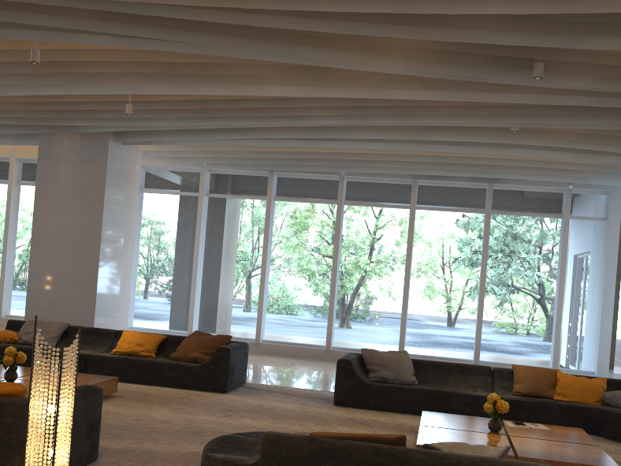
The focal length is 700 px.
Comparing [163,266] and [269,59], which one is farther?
[163,266]

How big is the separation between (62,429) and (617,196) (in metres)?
11.0

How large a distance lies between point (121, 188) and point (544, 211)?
755 centimetres

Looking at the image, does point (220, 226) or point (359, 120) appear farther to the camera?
point (220, 226)

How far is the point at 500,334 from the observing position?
12740 millimetres

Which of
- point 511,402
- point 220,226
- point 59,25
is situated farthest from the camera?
point 220,226

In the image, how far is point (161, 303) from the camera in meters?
14.0

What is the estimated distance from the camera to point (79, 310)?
1147 cm

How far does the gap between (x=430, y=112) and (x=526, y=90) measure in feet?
4.60

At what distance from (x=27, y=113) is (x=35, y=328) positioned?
305 inches

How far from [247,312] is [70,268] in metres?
3.57

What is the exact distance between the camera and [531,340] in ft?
41.4

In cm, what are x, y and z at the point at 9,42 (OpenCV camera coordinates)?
(-341, -215, 814)

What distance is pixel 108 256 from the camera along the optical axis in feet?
38.6

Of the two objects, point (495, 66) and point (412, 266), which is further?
point (412, 266)

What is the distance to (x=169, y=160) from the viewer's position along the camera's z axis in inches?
551

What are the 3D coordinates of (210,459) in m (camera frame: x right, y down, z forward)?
(-0.65, 1.46, 4.46)

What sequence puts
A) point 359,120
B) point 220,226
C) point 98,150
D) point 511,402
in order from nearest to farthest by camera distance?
point 511,402 → point 359,120 → point 98,150 → point 220,226

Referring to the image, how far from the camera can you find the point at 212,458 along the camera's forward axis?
4.44 metres

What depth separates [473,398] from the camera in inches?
312

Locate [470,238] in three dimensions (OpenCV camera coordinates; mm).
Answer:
(2987, 105, 12980)

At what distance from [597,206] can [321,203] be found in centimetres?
508

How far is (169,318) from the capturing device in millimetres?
13973
